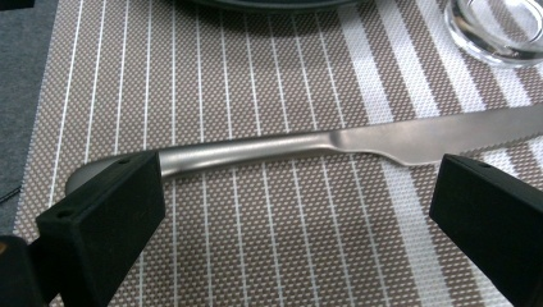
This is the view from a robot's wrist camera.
Operator: Could you figure out which of the surface at (382, 60) and the table knife near (333, 143) is farther away? Don't guess: give "N/A" if it isn't shown.
Robot: The surface at (382, 60)
Operator: Need depth of the surface at (256, 108) from the camera.
Robot: 12.9 cm
Operator: In three-dimensional space, how far apart are the surface at (461, 161) and the surface at (30, 58)?
Robot: 111.4 cm
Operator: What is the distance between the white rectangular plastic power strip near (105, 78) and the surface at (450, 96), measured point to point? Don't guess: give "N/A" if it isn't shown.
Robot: N/A
